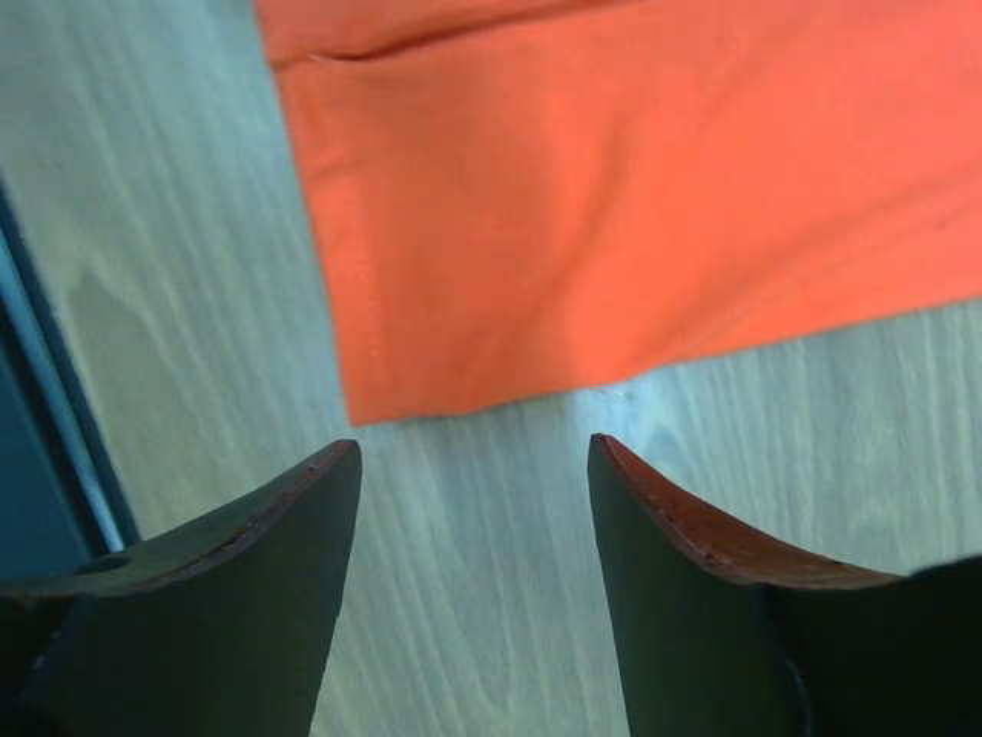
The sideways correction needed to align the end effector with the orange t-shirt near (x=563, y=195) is 0.027m to the right.
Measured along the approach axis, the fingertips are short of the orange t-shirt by 0.078m.
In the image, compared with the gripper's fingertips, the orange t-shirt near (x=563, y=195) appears higher.
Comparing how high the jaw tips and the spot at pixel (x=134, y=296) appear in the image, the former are lower.
